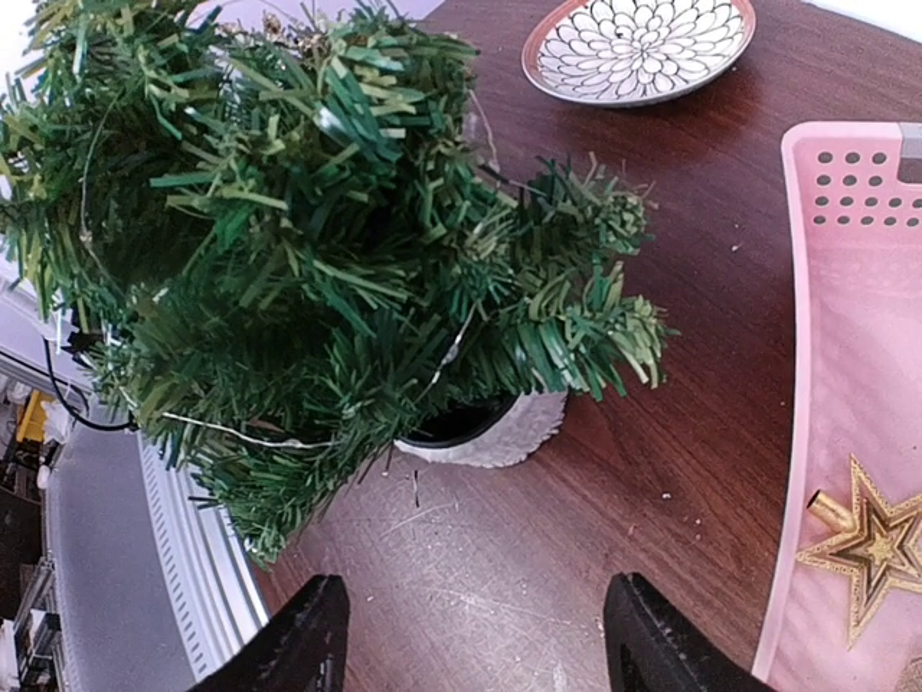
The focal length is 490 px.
Looking down the gripper's axis, the fingertips are behind the pink basket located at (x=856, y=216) by 151 millimeters.
The lateral offset of the patterned plate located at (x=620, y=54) from the gripper fingertips is 131 millimeters to the right.
To line the gripper up with the pink basket, it needs to move 210 millimeters to the right.
In the gripper's frame, the patterned plate sits relative to its pointing line, up or down, at 173 millimeters up.
Counting only the direction the gripper points, the patterned plate is ahead of the jaw tips by 374 millimeters.
